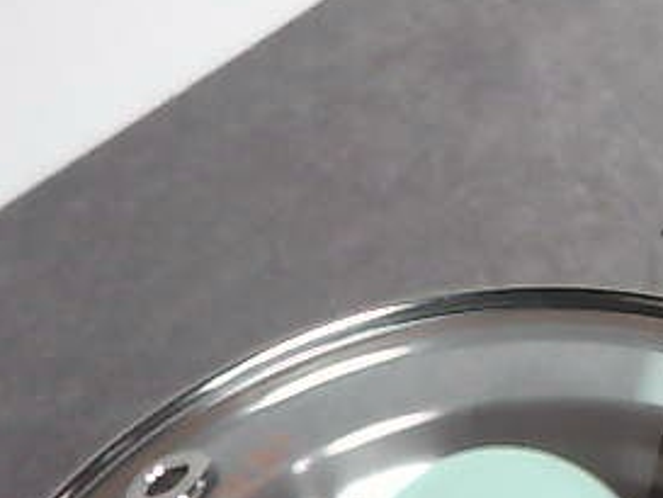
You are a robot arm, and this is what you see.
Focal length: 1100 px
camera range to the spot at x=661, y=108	54.4 centimeters.
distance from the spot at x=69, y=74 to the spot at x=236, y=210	11.6 centimeters.
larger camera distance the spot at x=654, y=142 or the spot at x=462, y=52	The spot at x=462, y=52.
